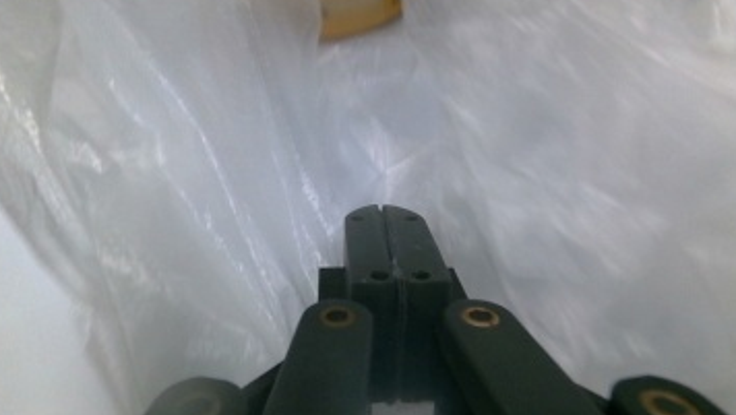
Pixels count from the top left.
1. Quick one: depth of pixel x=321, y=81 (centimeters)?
15.2 centimeters
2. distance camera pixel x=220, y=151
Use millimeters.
142 millimeters
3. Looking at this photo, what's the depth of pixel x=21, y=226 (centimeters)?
12.9 centimeters
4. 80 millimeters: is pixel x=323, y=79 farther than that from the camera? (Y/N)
Y
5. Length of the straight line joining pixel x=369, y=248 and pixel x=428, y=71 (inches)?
3.4 inches
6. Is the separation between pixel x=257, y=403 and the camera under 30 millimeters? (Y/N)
N
